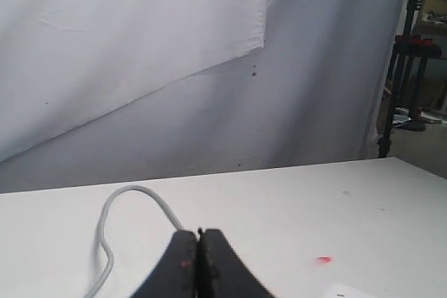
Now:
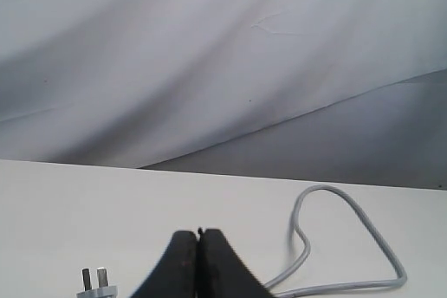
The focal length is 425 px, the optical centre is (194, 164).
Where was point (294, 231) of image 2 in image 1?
[100, 244]
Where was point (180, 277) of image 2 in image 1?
on the gripper
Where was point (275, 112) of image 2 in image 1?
[78, 113]
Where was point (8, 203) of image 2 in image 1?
out of view
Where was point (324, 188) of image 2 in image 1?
[132, 188]
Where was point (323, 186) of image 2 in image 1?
[131, 187]
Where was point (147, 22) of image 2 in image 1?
out of view
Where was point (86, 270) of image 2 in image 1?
out of view
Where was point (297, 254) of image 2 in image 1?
[101, 270]
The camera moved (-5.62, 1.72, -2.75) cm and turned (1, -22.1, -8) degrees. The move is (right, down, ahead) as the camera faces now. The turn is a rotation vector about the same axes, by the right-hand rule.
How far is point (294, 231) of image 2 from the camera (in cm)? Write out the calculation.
In image 1: (100, 244)
Lens distortion: small
With the camera's turn undone = (100, 244) rotated by (-1, 22.1, 8) degrees = (255, 248)
Parallax in x = 255 − 294 = -39 px
Pixels from centre = 255 − 194 = 61 px
Depth = (focal length × move right − pixels from centre × move ahead) / parallax = (425 × (-5.62) − 61 × (-2.75)) / (-39) = (-2388.5 − (-167.75)) / (-39) = -2220.75 / (-39) = 56.9 cm
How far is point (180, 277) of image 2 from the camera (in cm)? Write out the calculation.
In image 1: it moves with the camera, so can't triangulate
Estimated depth ≈ 8.8 cm
